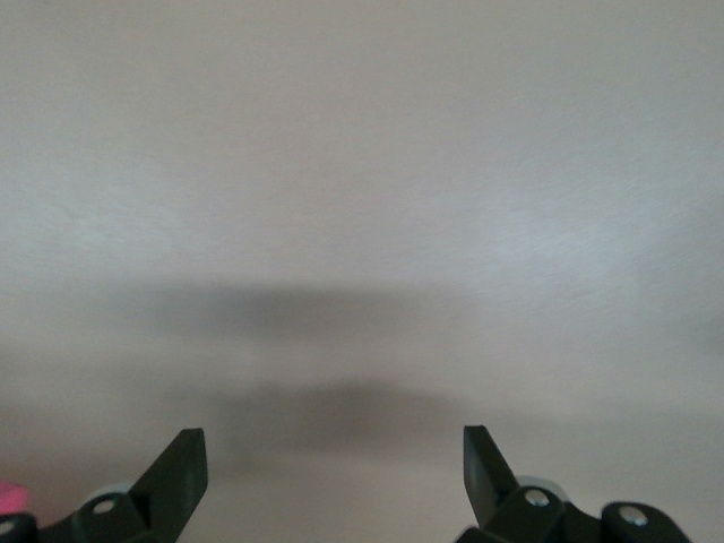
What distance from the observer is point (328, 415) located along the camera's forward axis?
0.26 m

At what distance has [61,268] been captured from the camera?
27.9 centimetres

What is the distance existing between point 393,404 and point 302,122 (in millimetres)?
173

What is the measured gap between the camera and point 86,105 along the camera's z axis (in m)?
0.28

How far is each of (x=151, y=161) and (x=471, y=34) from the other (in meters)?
0.21

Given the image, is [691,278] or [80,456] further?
[80,456]

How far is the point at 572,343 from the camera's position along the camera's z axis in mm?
239

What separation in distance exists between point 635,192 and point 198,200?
0.25 m

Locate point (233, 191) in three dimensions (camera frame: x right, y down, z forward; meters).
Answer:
(-0.079, -0.049, 0.265)

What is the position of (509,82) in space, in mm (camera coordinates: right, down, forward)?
(81, -107, 244)

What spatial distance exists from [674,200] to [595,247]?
0.05 m

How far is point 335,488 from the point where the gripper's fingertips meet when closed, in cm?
11.3

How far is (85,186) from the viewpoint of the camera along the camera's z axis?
0.28 metres

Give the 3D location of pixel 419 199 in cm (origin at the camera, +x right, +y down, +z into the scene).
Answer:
(3.1, -4.2, 25.0)

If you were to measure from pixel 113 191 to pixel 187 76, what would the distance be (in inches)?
3.38

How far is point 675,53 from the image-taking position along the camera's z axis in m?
0.23

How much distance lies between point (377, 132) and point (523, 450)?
0.20 m

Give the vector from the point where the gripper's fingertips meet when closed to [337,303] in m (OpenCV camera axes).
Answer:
(-0.005, -0.042, 0.092)

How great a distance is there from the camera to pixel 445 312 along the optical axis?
24.8cm

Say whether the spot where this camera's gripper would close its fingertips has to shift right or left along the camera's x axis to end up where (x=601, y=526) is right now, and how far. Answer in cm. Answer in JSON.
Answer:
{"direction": "right", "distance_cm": 6.5}

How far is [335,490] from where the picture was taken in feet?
0.84

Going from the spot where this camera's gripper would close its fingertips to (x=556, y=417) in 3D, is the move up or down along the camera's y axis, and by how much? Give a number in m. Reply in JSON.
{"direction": "down", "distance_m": 0.020}

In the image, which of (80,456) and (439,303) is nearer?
(439,303)

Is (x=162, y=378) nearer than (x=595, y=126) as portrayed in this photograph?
No

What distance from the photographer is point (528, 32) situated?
24.3 centimetres
